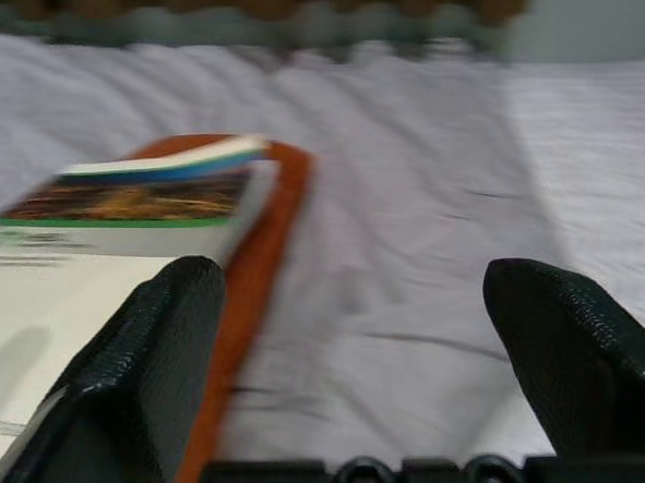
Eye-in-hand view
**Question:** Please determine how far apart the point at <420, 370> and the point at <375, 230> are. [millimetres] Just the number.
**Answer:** 210

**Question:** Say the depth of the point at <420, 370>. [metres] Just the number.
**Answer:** 0.304

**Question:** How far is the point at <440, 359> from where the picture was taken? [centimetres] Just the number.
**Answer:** 31.2

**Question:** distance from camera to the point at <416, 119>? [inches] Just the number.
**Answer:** 27.2

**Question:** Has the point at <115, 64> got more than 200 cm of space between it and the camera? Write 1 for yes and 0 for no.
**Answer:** 0

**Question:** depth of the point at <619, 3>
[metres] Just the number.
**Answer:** 0.840

